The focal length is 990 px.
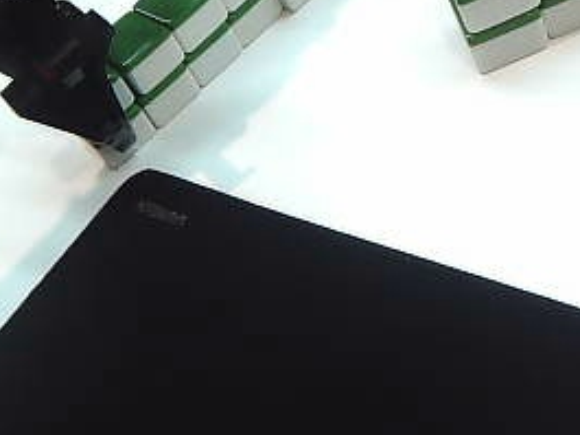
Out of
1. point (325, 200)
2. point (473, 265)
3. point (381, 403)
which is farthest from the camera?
point (325, 200)

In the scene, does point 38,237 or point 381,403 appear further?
point 38,237

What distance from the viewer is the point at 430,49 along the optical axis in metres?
0.49

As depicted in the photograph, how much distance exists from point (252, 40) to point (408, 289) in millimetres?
218

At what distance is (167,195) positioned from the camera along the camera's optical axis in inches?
19.55

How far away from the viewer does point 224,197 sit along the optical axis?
47.7cm

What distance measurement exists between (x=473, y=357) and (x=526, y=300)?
29mm

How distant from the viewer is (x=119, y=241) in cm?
48.9

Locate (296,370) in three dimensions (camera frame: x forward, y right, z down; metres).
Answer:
(0.392, 0.003, 0.060)

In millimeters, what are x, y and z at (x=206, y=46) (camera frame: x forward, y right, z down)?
(540, -45, -93)

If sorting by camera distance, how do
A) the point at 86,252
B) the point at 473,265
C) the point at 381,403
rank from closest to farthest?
the point at 381,403
the point at 473,265
the point at 86,252

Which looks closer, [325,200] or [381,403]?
[381,403]

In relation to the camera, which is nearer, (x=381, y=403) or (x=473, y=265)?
(x=381, y=403)

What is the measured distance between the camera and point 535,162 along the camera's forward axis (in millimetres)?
418

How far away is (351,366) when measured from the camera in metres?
0.38

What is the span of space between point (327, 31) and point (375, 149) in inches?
4.10

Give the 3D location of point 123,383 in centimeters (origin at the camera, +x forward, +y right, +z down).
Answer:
(42.5, -7.2, 7.2)

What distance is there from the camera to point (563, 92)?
0.44 m

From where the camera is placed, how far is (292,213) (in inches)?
18.00

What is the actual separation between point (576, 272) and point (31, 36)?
0.824ft

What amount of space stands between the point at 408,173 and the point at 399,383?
10.9cm

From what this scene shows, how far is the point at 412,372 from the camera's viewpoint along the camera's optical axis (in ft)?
1.22

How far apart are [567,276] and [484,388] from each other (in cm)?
5.5
